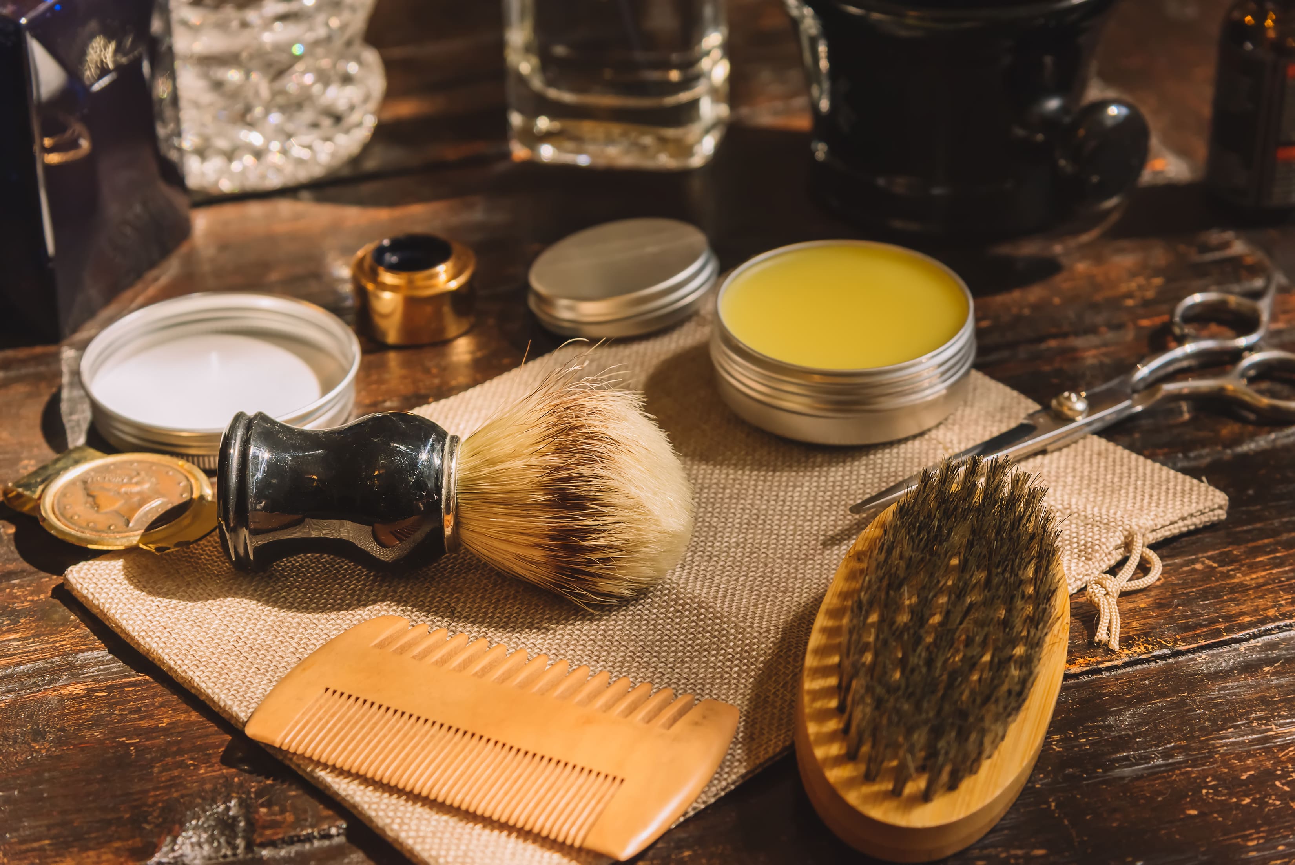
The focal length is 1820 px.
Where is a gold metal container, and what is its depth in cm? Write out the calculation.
Location: (416, 288)
Endpoints: (352, 277), (473, 298)
Span in the image = √((473 - 352)² + (298 - 277)²) = 123 px
Actual span ≈ 3.4 cm
Distance = focal length · actual span / span in the image = 1820 · 3.4 / 123 = 50.3 cm
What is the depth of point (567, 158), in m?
0.60
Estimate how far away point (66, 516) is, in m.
0.43
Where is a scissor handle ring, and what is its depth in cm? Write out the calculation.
Location: (1224, 306)
Endpoints: (1170, 316), (1267, 320)
Span in the image = √((1267 - 1170)² + (320 - 316)²) = 97 px
Actual span ≈ 2.7 cm
Distance = focal length · actual span / span in the image = 1820 · 2.7 / 97 = 50.7 cm
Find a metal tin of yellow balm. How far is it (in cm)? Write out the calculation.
Location: (843, 341)
Endpoints: (711, 341), (973, 341)
Span in the image = 973 - 711 = 262 px
Actual span ≈ 6.7 cm
Distance = focal length · actual span / span in the image = 1820 · 6.7 / 262 = 46.5 cm
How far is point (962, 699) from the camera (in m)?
0.36
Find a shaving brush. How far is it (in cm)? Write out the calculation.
Location: (469, 490)
Endpoints: (220, 486), (690, 494)
Span in the image = √((690 - 220)² + (494 - 486)²) = 470 px
Actual span ≈ 10.5 cm
Distance = focal length · actual span / span in the image = 1820 · 10.5 / 470 = 40.7 cm
